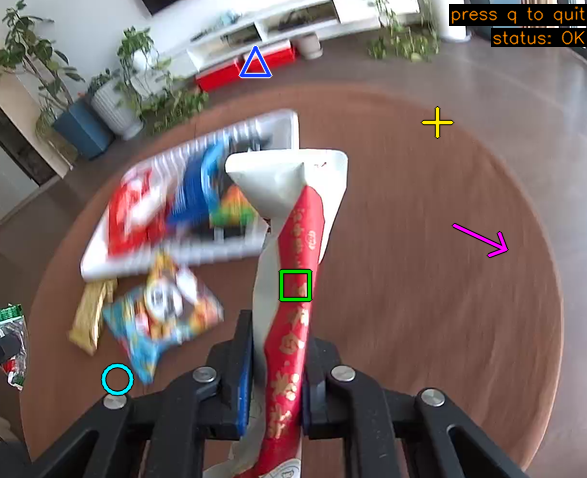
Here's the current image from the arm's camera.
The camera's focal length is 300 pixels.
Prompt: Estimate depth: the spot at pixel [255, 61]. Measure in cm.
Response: 174.3 cm.

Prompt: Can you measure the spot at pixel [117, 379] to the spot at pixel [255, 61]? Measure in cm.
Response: 203.1 cm.

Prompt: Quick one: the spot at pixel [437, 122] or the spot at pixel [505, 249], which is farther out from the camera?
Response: The spot at pixel [437, 122].

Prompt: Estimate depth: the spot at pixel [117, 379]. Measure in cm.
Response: 21.5 cm.

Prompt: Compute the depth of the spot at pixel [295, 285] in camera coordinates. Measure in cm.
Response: 8.2 cm.

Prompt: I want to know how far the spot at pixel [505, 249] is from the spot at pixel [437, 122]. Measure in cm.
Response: 16.6 cm.

